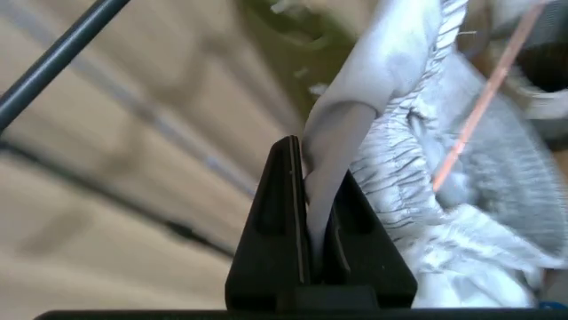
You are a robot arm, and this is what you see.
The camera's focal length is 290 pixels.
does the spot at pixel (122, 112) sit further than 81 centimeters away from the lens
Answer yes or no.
No.
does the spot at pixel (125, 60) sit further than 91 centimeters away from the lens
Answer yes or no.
No.
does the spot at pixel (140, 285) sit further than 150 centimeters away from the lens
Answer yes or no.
No.
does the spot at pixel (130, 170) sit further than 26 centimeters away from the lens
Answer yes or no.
Yes.
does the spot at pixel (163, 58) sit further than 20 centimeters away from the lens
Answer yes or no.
Yes.
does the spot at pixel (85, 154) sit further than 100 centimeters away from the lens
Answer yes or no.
No.
